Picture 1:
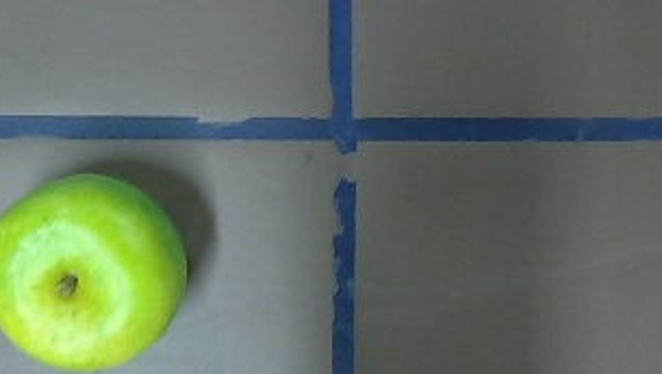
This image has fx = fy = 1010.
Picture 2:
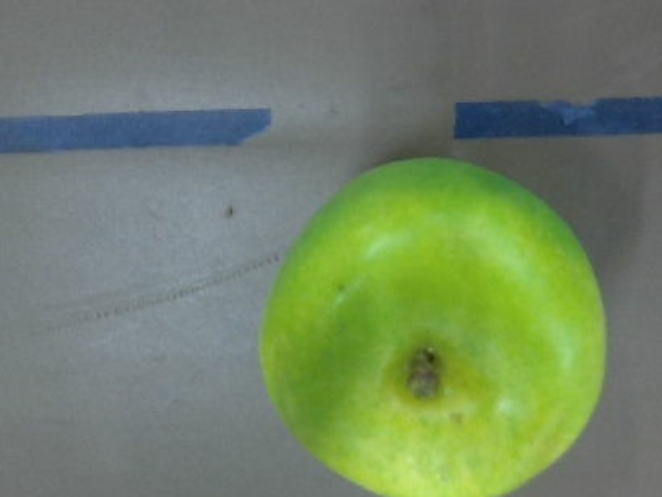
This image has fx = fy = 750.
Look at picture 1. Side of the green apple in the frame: left.
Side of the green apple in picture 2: right.
